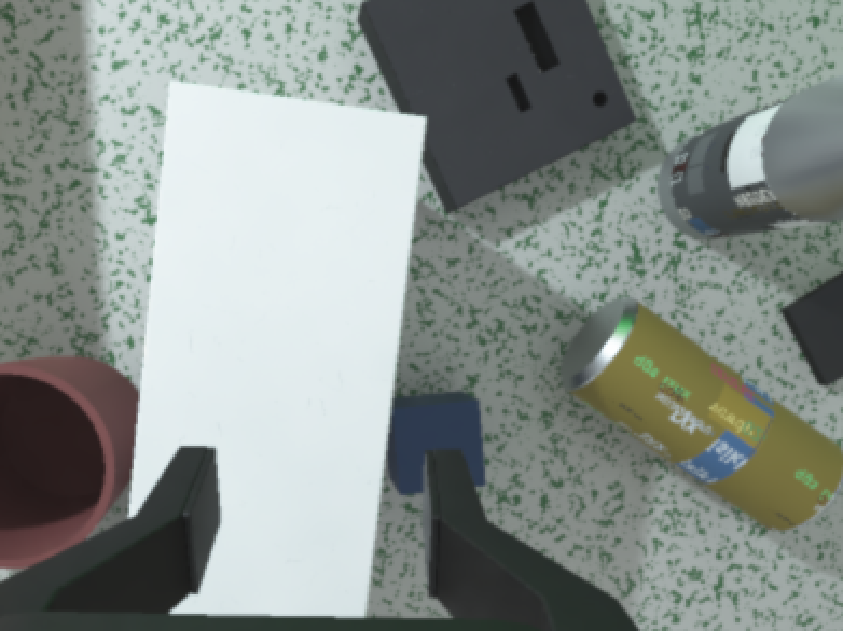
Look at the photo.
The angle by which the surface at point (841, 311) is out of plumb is 90 deg.
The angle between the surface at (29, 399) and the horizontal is 0 deg.
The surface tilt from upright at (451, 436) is 90 deg.
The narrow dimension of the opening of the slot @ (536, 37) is 10 mm.
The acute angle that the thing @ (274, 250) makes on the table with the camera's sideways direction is 83 deg.
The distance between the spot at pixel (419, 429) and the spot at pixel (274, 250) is 132 mm.
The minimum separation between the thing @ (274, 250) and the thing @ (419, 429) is 13 mm.
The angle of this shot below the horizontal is 81 deg.
